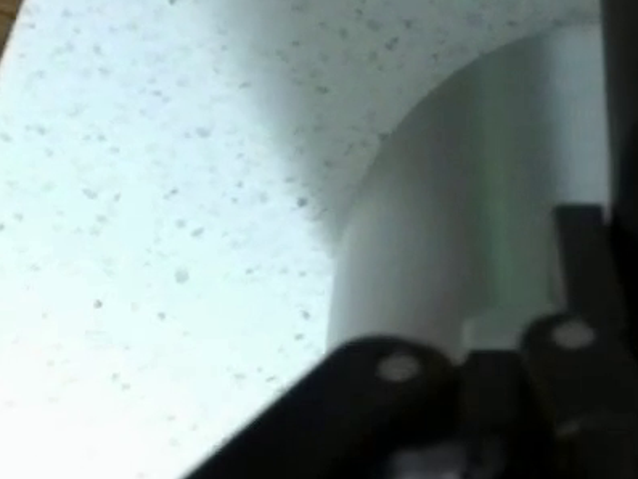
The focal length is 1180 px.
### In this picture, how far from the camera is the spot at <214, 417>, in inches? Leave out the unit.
15.2

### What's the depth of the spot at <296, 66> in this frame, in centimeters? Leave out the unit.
32.3

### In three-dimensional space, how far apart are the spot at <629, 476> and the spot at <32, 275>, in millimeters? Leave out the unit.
298

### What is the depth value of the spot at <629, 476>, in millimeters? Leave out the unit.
95

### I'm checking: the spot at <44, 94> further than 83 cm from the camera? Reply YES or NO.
NO.

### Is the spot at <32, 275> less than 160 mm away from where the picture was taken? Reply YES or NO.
NO.

